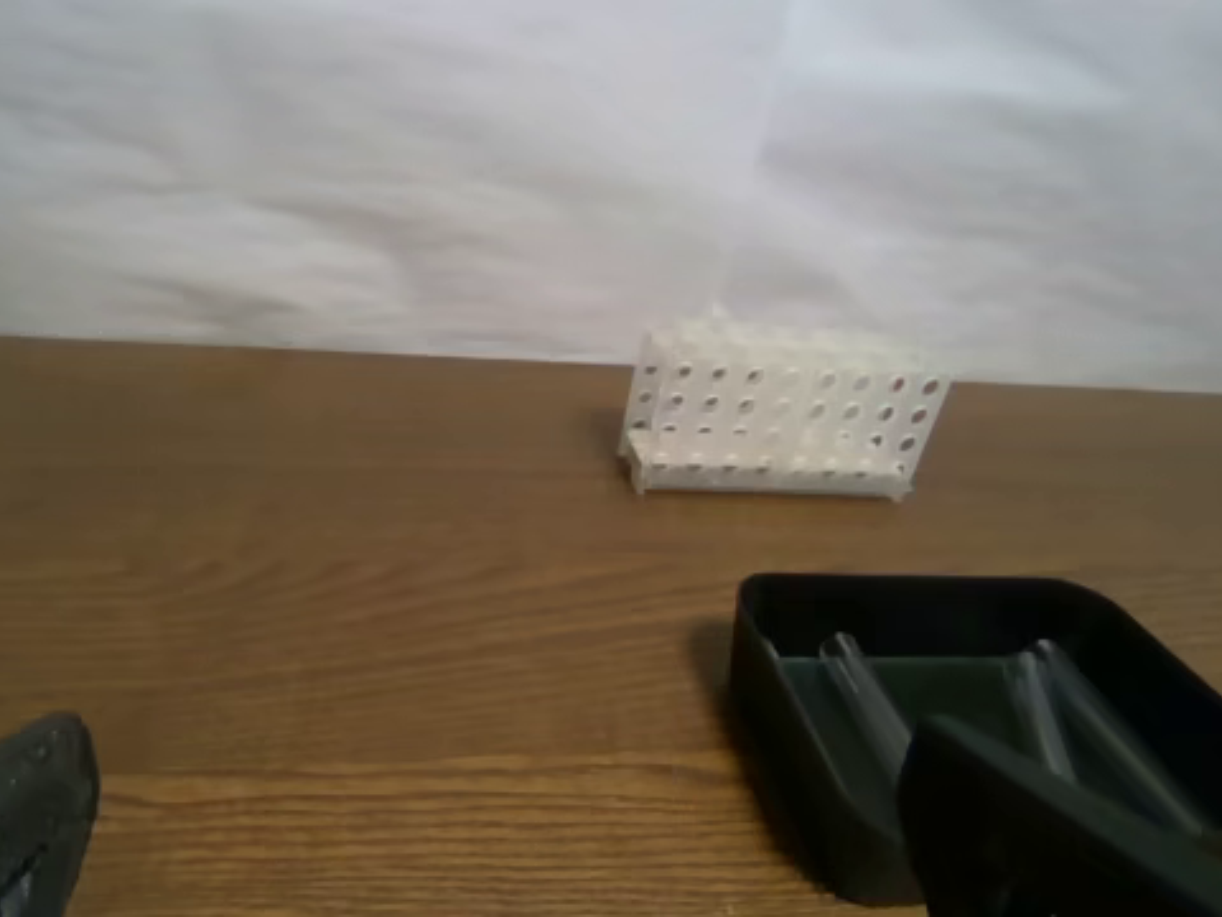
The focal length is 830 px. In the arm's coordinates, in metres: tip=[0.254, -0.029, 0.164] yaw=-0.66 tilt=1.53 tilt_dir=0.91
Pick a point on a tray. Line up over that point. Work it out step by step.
Tray: pixel (790, 739)
Going straight down, the gripper lands: below the image
Gap right in the image ≈ 0.122 m
Gap up in the image ≈ 0.153 m
Image right, in the arm's axes = (cos(yaw), sin(yaw)) = (cos(-0.66), sin(-0.66)) = (0.790, -0.613)
Image up, in the arm's axes = (-sin(yaw), cos(yaw)) = (0.613, 0.790)
Move = gap right × image right + gap up × image up = 0.122 × (0.790, -0.613) + 0.153 × (0.613, 0.790) = (0.190, 0.046) m
Target = tip + move = (0.254, -0.029) + (0.190, 0.046) = (0.444, 0.017) m
Distance to move = √(0.190² + 0.046²) = 0.195 m
Lined up already (within 0.02 m)? 0.195 ≥ 0.02, so no
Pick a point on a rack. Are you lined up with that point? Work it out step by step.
Rack: pixel (780, 411)
Going straight down, the gripper lands: below the image
Gap right in the image ≈ 0.172 m
Gap up in the image ≈ 0.377 m
Image right, in the arm's axes = (cos(yaw), sin(yaw)) = (cos(-0.66), sin(-0.66)) = (0.790, -0.613)
Image up, in the arm's axes = (-sin(yaw), cos(yaw)) = (0.613, 0.790)
Move = gap right × image right + gap up × image up = 0.172 × (0.790, -0.613) + 0.377 × (0.613, 0.790) = (0.367, 0.192) m
Target = tip + move = (0.254, -0.029) + (0.367, 0.192) = (0.621, 0.163) m
Distance to move = √(0.367² + 0.192²) = 0.414 m
Lined up (within 0.02 m)? 0.414 ≥ 0.02, so no
